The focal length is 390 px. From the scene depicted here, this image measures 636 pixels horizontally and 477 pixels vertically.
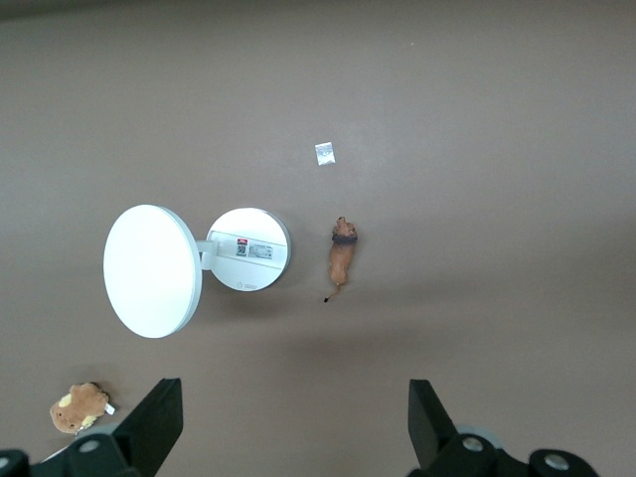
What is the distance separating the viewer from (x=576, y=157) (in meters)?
0.534

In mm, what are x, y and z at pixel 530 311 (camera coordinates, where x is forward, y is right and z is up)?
(556, 304, -100)

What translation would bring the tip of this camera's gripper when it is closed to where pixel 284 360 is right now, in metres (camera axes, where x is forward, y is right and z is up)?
(0.424, -0.045, -0.117)

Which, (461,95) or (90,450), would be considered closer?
(90,450)

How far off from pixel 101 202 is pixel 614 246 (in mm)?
758

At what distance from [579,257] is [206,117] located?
1.894 feet

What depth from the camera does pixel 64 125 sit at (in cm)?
58.2

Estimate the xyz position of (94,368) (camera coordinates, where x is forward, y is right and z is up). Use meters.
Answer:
(0.612, -0.362, -0.201)

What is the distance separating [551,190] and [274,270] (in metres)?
0.407

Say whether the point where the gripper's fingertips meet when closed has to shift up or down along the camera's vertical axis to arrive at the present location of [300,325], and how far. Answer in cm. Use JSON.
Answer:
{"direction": "down", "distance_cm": 6.2}

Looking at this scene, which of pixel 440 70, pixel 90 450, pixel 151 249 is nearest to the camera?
pixel 90 450

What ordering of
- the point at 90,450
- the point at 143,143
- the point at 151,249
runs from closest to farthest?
the point at 90,450, the point at 151,249, the point at 143,143

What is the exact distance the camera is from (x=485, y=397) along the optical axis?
1.874 ft

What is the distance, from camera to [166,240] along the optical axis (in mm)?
328

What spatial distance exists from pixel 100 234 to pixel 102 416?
29.6cm

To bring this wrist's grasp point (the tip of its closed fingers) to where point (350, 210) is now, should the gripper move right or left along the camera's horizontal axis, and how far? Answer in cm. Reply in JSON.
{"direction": "right", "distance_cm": 5.3}

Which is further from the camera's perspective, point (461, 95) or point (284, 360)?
point (284, 360)

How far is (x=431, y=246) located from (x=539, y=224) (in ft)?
0.506

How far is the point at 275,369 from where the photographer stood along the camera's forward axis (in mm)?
590

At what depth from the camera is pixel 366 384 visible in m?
0.582

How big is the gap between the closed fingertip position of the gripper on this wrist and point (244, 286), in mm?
394

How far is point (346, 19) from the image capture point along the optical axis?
0.540m

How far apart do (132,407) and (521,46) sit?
2.605 feet

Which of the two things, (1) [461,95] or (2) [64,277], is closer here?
(1) [461,95]

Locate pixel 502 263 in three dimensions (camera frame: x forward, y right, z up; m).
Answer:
(0.554, 0.262, -0.030)

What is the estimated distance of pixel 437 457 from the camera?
4.00 inches

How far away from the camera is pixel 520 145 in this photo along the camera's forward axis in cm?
53.8
